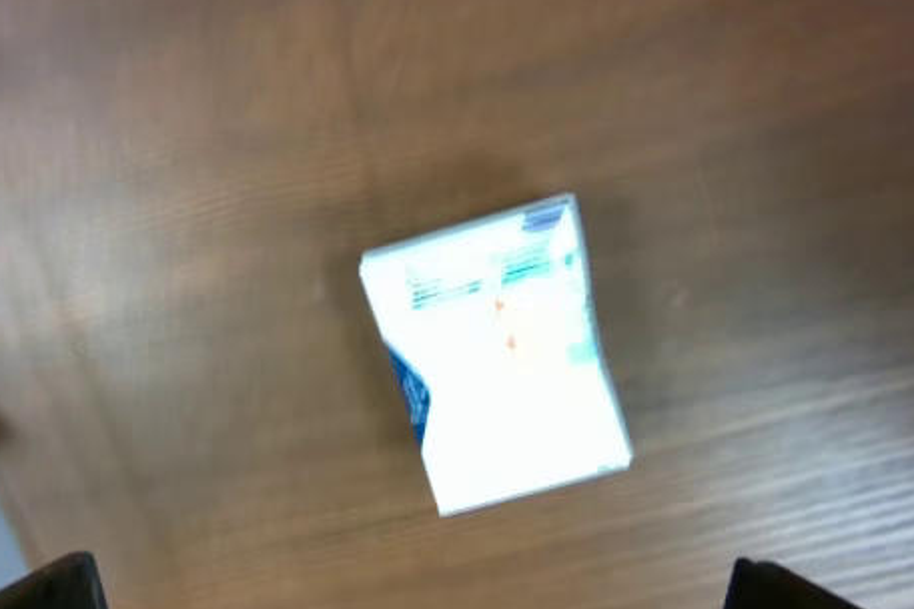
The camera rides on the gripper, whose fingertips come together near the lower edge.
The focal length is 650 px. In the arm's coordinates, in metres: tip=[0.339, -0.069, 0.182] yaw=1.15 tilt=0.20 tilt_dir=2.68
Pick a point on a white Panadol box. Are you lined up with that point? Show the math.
White Panadol box: pixel (480, 287)
Spot straight below the gripper: (430, 346)
Gap right in the image: about 0.018 m
Gap up in the image: about 0.022 m
Image right, in the arm's axes = (cos(yaw), sin(yaw)) = (cos(1.15), sin(1.15)) = (0.408, 0.913)
Image up, in the arm's axes = (-sin(yaw), cos(yaw)) = (-0.913, 0.408)
Move = gap right * image right + gap up * image up = 0.018 * (0.408, 0.913) + 0.022 * (-0.913, 0.408) = (-0.013, 0.025) m
New position = tip + move = (0.339, -0.069) + (-0.013, 0.025) = (0.326, -0.044) m
Length of the move = sqrt((-0.013)^2 + 0.025^2) = 0.028 m
Lined up (within 0.02 m)? 0.028 >= 0.02, so no
